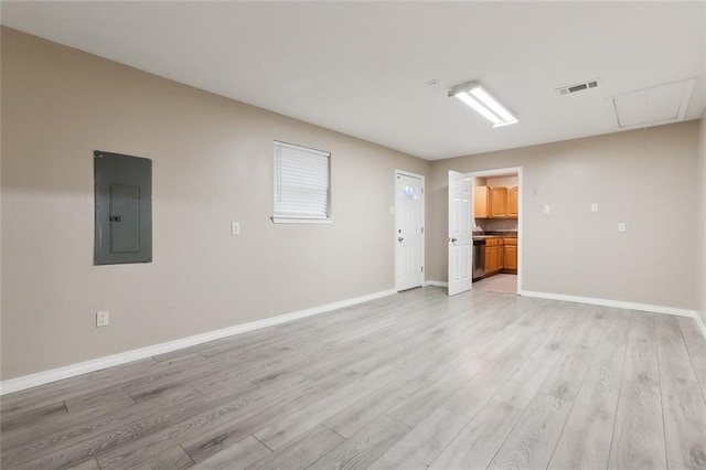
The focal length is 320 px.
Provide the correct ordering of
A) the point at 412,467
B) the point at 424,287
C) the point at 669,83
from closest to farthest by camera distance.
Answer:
1. the point at 412,467
2. the point at 669,83
3. the point at 424,287

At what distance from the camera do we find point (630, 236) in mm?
4516

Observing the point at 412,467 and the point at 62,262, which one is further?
the point at 62,262

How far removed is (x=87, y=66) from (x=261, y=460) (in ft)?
10.5

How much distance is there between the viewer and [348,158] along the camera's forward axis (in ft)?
15.8

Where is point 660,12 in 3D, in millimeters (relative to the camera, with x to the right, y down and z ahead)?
(2009, -1453, 2061)

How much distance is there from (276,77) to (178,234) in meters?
1.78

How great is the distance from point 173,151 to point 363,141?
2.89m

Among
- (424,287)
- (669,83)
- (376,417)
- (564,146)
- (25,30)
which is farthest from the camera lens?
(424,287)

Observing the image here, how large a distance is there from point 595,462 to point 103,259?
3597 mm

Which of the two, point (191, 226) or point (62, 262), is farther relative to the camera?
point (191, 226)

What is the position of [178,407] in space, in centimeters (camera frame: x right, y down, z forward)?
(-115, 113, 207)

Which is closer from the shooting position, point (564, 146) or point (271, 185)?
point (271, 185)

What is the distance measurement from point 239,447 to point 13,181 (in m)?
2.45

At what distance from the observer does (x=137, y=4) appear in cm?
204

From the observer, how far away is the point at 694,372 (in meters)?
2.53

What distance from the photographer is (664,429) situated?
1.82 meters

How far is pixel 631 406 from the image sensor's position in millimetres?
2061

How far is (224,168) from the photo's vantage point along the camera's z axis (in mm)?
3402

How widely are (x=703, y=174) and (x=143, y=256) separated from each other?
6.08 metres

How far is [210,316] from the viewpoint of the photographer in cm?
328

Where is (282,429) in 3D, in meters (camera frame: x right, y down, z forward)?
(-0.41, 1.13, 1.83)

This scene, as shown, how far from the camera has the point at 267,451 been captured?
1.65 m
